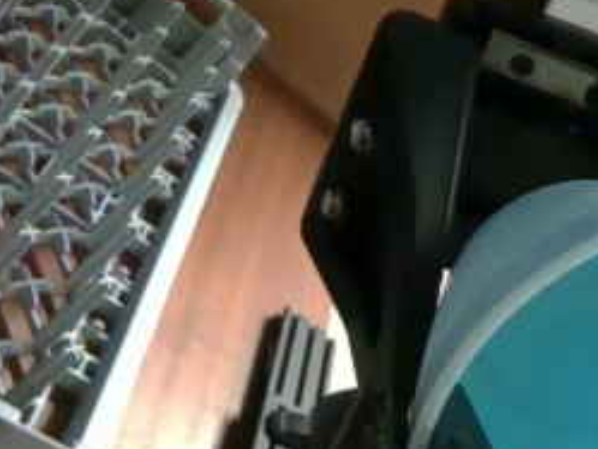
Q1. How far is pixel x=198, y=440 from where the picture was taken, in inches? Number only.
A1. 23.4

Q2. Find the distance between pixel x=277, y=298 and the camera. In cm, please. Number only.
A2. 73.2

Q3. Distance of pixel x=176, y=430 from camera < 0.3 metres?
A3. Nope.

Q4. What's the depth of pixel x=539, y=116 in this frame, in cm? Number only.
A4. 19.0

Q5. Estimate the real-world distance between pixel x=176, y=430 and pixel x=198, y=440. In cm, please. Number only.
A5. 1.8

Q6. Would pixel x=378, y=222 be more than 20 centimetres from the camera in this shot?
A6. Nope.

